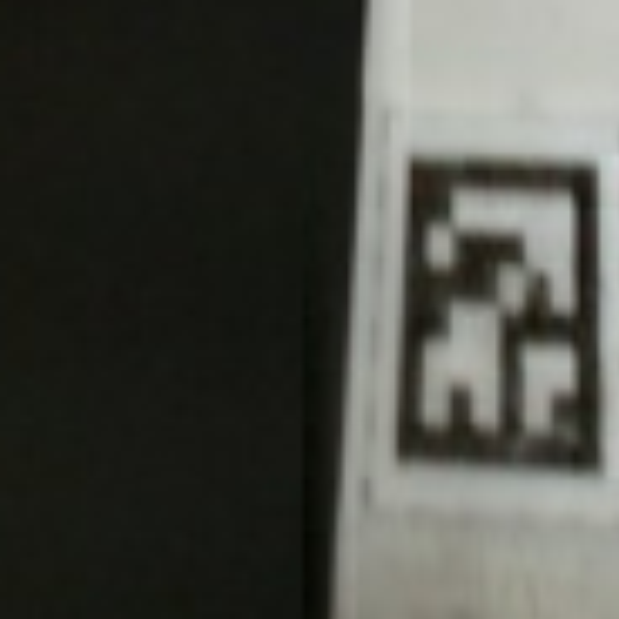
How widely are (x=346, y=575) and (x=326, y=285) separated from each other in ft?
0.152

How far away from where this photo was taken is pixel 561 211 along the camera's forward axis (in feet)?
0.342

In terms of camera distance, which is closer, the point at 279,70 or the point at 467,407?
the point at 467,407

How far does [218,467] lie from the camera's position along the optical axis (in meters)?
0.136

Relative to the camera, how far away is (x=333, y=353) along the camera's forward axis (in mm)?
138

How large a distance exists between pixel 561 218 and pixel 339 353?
0.134 feet

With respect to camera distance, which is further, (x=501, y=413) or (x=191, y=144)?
(x=191, y=144)

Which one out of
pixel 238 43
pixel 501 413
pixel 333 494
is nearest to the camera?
pixel 501 413

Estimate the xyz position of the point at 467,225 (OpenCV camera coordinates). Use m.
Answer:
(0.016, -0.005, 0.106)

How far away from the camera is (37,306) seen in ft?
0.479

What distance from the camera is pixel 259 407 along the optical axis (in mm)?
138

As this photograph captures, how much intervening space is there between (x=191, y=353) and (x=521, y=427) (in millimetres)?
55

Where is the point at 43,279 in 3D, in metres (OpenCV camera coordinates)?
(-0.035, -0.002, 0.147)

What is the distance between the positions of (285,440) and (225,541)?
0.40 inches

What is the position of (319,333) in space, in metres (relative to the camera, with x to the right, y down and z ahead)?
(0.001, 0.002, 0.139)

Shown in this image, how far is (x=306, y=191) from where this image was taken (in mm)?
145

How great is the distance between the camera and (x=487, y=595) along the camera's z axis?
0.310ft

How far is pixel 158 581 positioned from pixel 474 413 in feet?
0.162

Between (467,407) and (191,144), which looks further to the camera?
(191,144)

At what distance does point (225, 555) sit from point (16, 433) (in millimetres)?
29

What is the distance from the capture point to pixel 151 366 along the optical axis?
5.56 inches

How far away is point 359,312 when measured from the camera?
105 mm

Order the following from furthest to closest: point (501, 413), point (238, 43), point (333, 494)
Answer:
point (238, 43) → point (333, 494) → point (501, 413)
